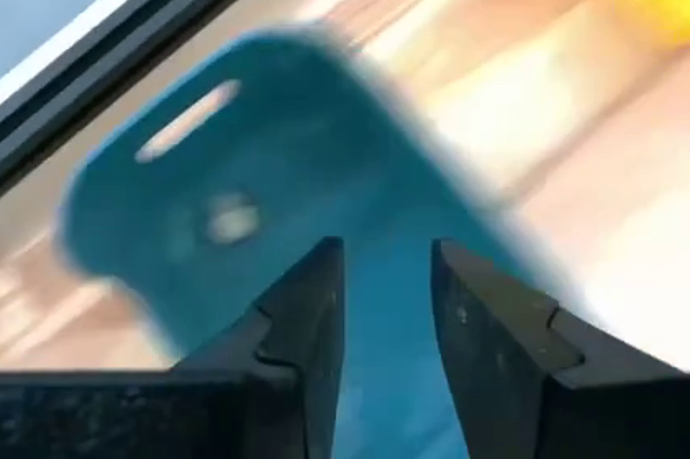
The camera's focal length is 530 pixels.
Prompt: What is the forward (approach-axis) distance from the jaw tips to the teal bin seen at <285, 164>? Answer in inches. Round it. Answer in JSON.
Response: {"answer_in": 4}

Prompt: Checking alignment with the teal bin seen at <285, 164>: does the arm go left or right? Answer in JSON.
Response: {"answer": "left"}

